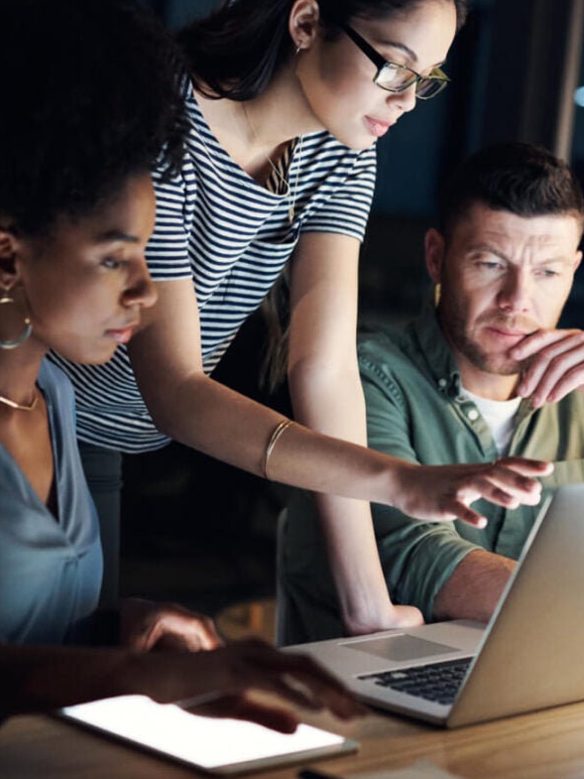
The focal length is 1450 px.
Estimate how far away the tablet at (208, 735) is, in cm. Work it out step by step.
Edge pixels: (61, 710), (335, 756)
True size ≈ 22.9 cm
Size in the image = sqrt((335 - 61)^2 + (756 - 710)^2) = 278 px
Depth = focal length * true size / size in the image = 1450 * 22.9 / 278 = 119.4 cm
